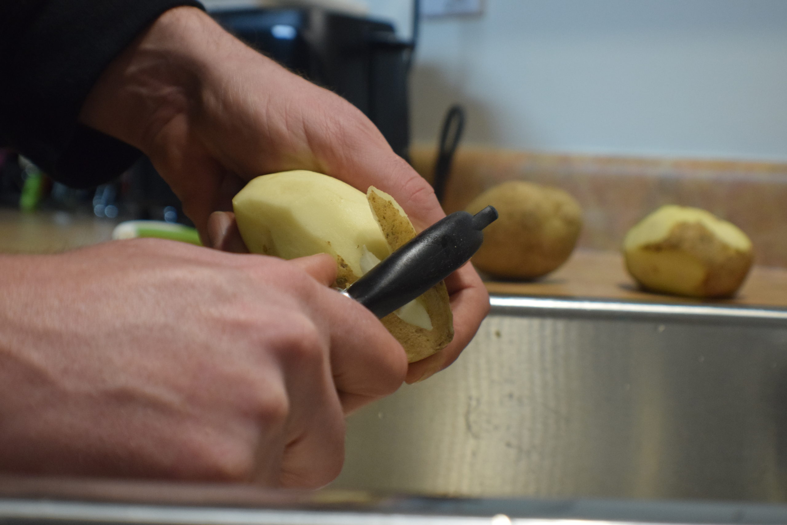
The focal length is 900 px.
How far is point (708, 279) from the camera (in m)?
0.576
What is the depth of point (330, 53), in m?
0.743
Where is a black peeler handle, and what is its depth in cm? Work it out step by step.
Location: (423, 261)
Edge pixels: (360, 302), (496, 211)
Size in pixels = sqrt((496 - 360)^2 + (302 - 211)^2) = 164 px
Real size: about 6.7 cm
Distance = focal length * real size / size in pixels = 900 * 6.7 / 164 = 36.8 cm
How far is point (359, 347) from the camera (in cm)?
33.7
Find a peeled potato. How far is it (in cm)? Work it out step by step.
Location: (342, 238)
Edge pixels: (256, 178), (452, 326)
Size in pixels = sqrt((452 - 256)^2 + (326 - 178)^2) = 246 px
Real size: about 10.6 cm
Distance = focal length * real size / size in pixels = 900 * 10.6 / 246 = 38.8 cm
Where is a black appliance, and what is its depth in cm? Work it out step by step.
Location: (320, 62)
Edge pixels: (127, 175), (415, 10)
Size in pixels = sqrt((415 - 127)^2 + (175 - 10)^2) = 332 px
Real size: about 28.5 cm
Distance = focal length * real size / size in pixels = 900 * 28.5 / 332 = 77.3 cm
